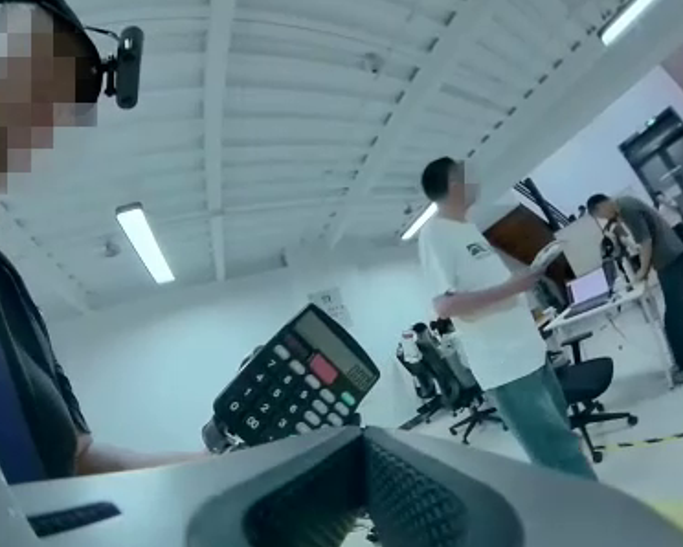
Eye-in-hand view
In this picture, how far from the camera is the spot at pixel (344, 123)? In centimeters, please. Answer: 222.9 cm
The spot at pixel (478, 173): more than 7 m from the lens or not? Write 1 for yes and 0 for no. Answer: 0
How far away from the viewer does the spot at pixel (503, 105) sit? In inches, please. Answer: 99.2 in
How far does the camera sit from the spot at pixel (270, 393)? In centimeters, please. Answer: 23.2 cm
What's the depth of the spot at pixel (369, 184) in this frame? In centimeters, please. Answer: 285.5 cm
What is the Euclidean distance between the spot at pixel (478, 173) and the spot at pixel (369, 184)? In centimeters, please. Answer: 157.7 cm
